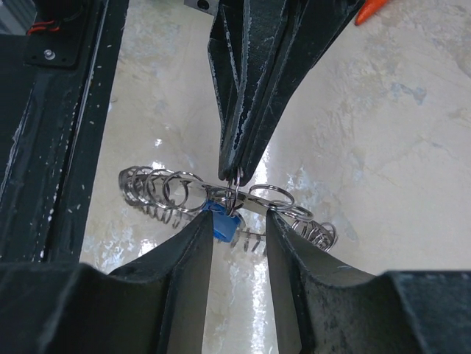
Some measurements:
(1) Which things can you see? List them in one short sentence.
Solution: I can see dark gripper fingers, a looped wire object, something blue, a black rail, a pale surface and part of an orange-red object.
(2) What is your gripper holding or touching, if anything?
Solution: A looped metal wire object
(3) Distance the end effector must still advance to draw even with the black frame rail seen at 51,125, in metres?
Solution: 0.22 metres
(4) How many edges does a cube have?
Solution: A cube has twelve edges.
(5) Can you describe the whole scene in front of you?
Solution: Dark gripper fingers come in from the top and bottom of the view and meet around a metal wire object with many loops and a blue part. Below it is a pale, shiny, marbled surface. A black frame rail runs along the left side, and part of something orange-red shows near the top right.
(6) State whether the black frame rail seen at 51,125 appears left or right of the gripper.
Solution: left
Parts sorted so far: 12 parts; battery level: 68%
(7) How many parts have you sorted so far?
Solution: 12 parts
